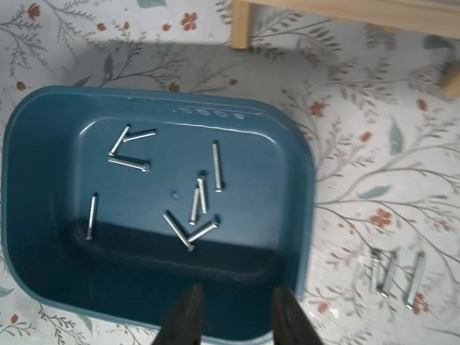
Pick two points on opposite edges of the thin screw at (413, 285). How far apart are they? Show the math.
True size ≈ 4.7 cm
Edges: (408, 307), (423, 252)
Apparent size = √((423 - 408)² + (307 - 252)²) = 57 px
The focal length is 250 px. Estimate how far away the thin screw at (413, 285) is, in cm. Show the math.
Distance = focal length × true size / apparent size = 250 × 4.7 / 57 = 20.6 cm
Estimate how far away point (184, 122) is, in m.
0.24
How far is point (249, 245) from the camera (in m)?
0.24
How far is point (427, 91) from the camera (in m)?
0.21
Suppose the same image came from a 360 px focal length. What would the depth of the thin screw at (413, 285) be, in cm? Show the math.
Distance = focal length × true size / apparent size = 360 × 4.7 / 57 = 29.7 cm
